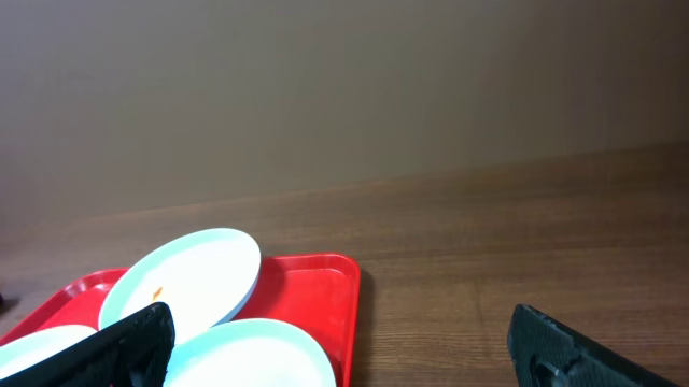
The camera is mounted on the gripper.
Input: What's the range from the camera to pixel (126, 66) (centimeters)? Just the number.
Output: 58.1
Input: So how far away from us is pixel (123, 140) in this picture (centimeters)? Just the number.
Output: 64.4
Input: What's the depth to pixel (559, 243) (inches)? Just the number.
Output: 15.2
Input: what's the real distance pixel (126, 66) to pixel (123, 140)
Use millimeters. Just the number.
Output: 139
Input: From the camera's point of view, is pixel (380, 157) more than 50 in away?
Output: no
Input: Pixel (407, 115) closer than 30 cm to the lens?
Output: no
